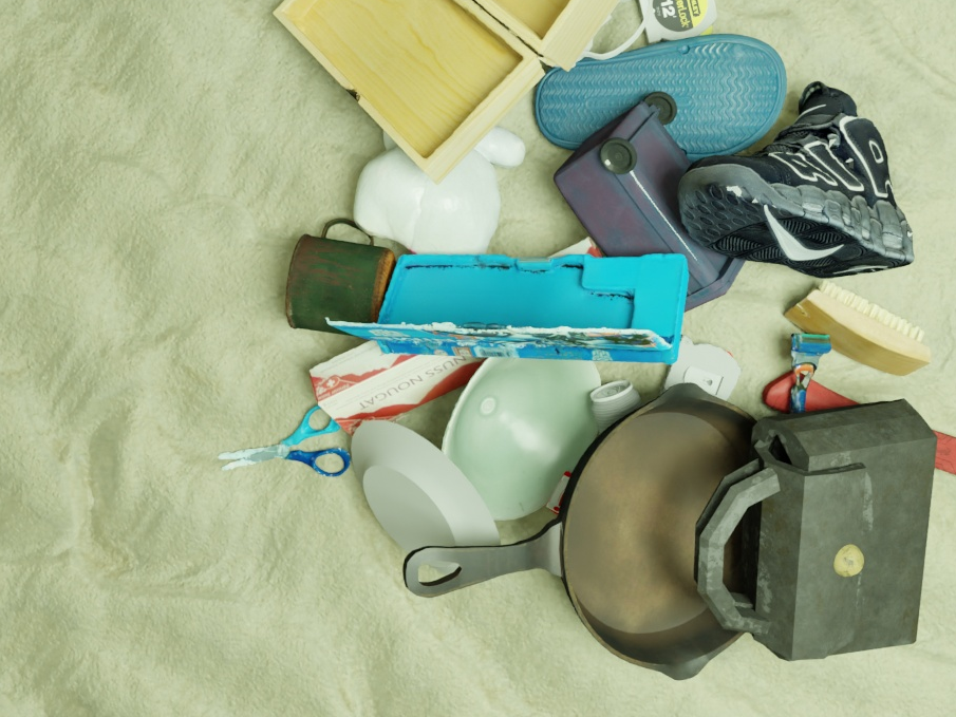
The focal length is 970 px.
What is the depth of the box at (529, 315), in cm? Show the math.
Edge pixels: (328, 315), (684, 315)
True span across the view ≈ 27.4 cm
Apparent span = 684 - 328 = 356 px
Distance = focal length · true span / apparent span = 970 · 27.4 / 356 = 74.7 cm
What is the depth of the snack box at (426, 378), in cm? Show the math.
Edge pixels: (313, 389), (598, 255)
True span across the view ≈ 27.6 cm
Apparent span = √((598 - 313)² + (389 - 255)²) = 315 px
Distance = focal length · true span / apparent span = 970 · 27.6 / 315 = 85.0 cm
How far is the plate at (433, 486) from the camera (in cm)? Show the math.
Edge pixels: (364, 421), (470, 545)
True span across the view ≈ 13.9 cm
Apparent span = √((470 - 364)² + (545 - 421)²) = 163 px
Distance = focal length · true span / apparent span = 970 · 13.9 / 163 = 82.7 cm
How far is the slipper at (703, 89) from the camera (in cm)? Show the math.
Edge pixels: (537, 124), (786, 83)
True span across the view ≈ 21.8 cm
Apparent span = √((786 - 537)² + (124 - 83)²) = 252 px
Distance = focal length · true span / apparent span = 970 · 21.8 / 252 = 83.9 cm
